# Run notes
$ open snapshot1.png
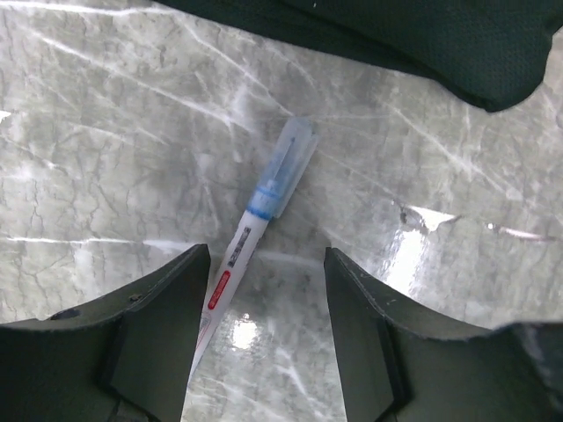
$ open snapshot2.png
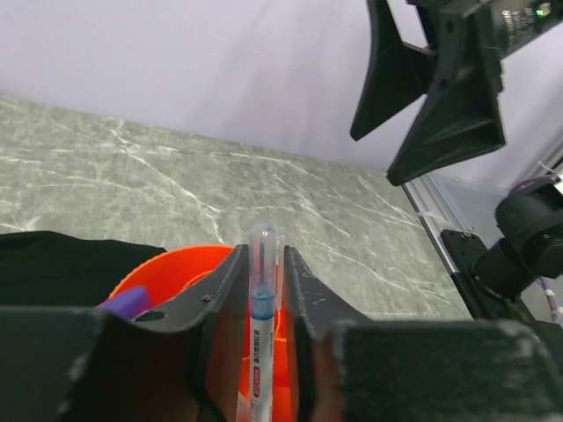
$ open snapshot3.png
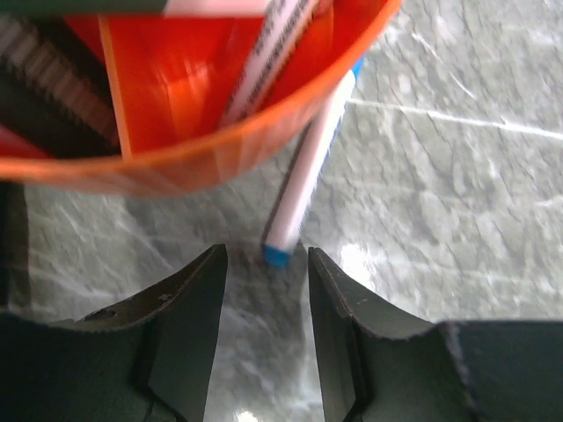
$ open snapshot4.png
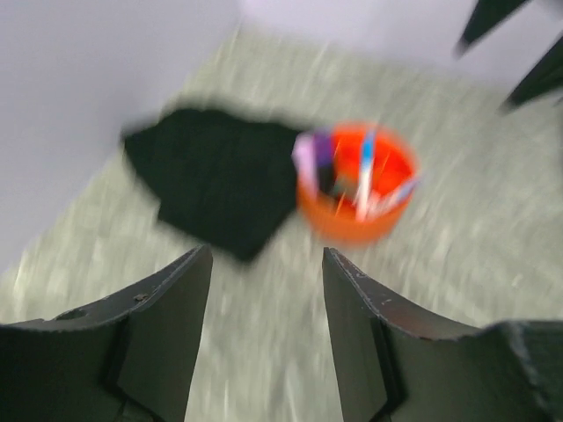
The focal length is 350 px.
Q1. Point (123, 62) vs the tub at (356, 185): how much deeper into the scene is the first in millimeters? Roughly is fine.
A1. 128 mm

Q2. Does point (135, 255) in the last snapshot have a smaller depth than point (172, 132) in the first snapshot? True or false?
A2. False

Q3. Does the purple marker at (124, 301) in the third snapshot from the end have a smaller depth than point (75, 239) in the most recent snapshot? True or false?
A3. True

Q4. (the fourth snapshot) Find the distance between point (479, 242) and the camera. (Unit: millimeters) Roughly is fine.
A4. 488 mm

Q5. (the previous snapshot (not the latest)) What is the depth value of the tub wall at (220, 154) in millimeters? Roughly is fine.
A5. 70 mm

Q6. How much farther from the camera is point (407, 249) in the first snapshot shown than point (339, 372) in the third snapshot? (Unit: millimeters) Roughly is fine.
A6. 86 mm

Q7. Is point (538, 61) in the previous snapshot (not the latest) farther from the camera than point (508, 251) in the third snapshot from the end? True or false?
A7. False

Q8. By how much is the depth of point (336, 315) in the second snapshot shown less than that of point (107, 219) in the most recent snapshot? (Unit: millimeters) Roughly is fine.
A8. 425 mm

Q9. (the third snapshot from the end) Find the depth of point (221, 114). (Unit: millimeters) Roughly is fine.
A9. 571 mm

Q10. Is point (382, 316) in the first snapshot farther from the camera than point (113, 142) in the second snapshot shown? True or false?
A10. False

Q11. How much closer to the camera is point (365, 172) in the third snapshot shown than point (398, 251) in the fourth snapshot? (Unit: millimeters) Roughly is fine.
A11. 313 mm

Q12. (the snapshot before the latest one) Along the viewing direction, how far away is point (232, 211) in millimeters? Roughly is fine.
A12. 156 mm

